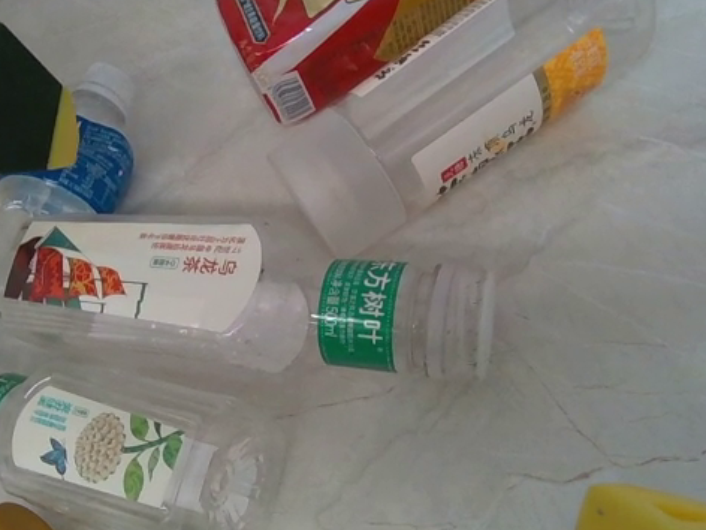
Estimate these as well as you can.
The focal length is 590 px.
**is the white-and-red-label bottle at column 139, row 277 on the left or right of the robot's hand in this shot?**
left

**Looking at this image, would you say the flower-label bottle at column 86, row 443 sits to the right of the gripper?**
no

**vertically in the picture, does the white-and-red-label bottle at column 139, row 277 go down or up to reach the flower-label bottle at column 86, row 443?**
down

